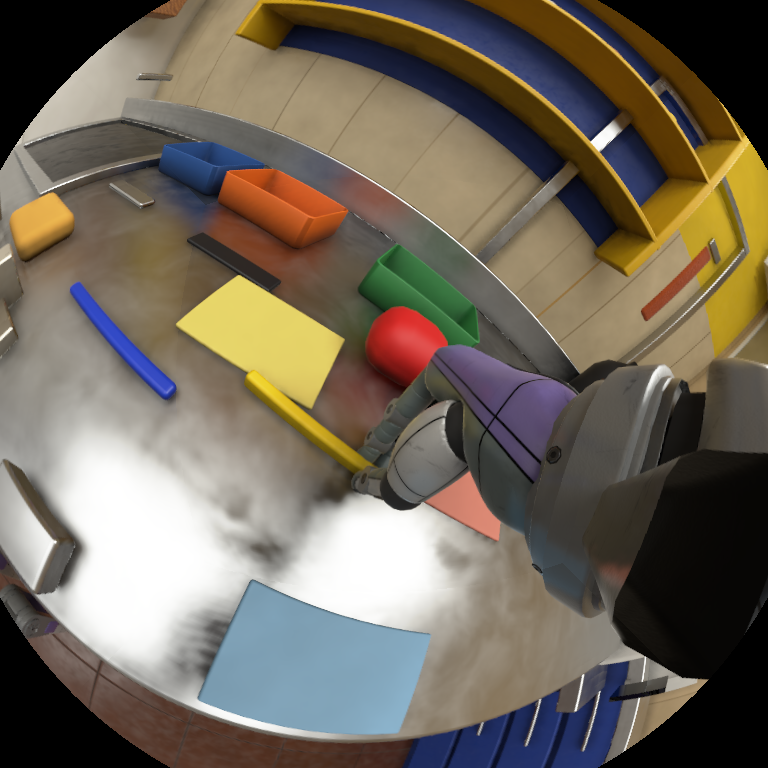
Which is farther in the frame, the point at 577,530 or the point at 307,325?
the point at 307,325

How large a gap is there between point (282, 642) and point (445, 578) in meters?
0.13

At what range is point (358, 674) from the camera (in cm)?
8.7

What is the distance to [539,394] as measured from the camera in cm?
6.2

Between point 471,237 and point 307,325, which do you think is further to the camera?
point 471,237

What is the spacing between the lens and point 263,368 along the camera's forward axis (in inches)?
6.94

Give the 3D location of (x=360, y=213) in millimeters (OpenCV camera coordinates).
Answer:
(-50, -363, 482)

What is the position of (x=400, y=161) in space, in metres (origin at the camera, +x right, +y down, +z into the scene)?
(0.057, -0.770, 0.688)

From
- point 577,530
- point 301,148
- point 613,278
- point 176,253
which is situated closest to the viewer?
point 577,530

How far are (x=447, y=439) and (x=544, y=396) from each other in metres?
0.04

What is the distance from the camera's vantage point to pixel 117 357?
111 millimetres

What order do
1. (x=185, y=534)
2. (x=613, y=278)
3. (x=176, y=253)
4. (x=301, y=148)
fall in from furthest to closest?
(x=613, y=278) → (x=301, y=148) → (x=176, y=253) → (x=185, y=534)

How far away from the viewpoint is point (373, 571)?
14.1 cm

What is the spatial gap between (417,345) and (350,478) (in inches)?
4.56

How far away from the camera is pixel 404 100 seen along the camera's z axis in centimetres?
52.2

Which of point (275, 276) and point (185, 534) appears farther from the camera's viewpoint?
point (275, 276)

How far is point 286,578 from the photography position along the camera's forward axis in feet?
0.37

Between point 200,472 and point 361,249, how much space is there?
393 mm

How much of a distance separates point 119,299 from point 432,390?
0.24 m

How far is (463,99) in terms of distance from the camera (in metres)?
0.47

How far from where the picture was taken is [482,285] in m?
0.52

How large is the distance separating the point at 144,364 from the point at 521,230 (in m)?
1.03

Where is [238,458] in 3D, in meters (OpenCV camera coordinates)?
(-0.087, 0.044, 0.137)
